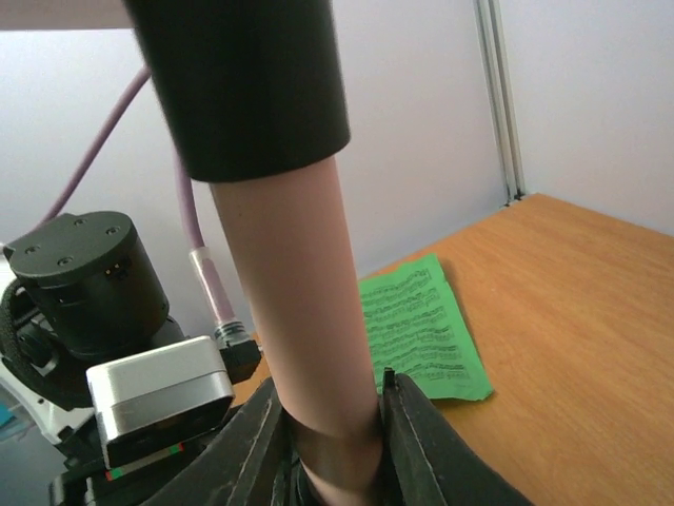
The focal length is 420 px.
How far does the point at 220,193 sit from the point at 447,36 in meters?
0.788

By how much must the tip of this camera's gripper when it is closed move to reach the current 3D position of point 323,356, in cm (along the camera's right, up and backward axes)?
(-0.2, 1.6, 2.5)

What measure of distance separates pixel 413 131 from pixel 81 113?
0.544m

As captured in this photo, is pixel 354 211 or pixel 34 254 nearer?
pixel 34 254

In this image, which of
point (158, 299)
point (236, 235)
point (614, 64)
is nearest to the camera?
point (236, 235)

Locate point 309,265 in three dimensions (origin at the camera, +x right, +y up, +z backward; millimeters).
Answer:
(-4, -2, -63)

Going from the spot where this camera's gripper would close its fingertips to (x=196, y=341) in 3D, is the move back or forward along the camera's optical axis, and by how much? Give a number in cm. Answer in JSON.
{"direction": "forward", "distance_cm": 5.3}

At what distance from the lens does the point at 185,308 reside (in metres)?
0.762

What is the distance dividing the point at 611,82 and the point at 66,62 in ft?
2.490

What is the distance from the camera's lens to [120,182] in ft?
2.127

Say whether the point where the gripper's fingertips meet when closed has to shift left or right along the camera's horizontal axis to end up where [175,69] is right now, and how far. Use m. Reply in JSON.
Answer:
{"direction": "left", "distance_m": 0.020}

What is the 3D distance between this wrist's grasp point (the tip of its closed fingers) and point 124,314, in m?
0.156

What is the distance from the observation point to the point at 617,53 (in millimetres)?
543

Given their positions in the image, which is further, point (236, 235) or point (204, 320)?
point (204, 320)

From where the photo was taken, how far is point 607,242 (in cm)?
61.7

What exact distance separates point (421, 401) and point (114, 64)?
0.675 meters

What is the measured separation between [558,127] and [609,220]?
0.581 feet

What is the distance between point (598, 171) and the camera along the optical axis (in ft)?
2.163

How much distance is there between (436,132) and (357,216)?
219 millimetres

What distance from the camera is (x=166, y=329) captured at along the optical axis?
0.237m

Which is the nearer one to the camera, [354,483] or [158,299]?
[354,483]

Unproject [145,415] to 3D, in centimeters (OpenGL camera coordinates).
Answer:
(-5.8, -5.1, -12.6)

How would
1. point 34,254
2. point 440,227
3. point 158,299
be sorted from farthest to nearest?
point 440,227 → point 158,299 → point 34,254

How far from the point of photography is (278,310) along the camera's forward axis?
0.066 metres

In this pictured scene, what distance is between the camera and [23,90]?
56.6 cm

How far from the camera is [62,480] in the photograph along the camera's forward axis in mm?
160

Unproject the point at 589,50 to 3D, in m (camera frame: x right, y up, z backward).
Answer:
(0.361, 0.283, -0.580)
